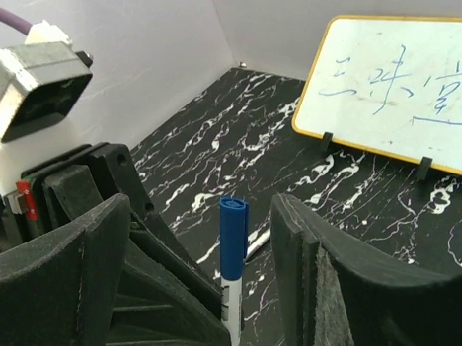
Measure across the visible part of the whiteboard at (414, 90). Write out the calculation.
Physical span ≈ 21.2 cm
Edges: (394, 158), (436, 17)
Span in pixels = sqrt((436 - 394)^2 + (158 - 17)^2) = 147 px
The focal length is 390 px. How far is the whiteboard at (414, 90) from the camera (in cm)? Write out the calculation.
Depth = focal length * physical span / span in pixels = 390 * 21.2 / 147 = 56.2 cm
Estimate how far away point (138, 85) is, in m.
0.830
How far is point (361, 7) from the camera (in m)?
0.636
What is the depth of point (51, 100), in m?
0.183
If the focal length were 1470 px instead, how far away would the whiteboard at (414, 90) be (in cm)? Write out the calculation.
Depth = focal length * physical span / span in pixels = 1470 * 21.2 / 147 = 212.0 cm
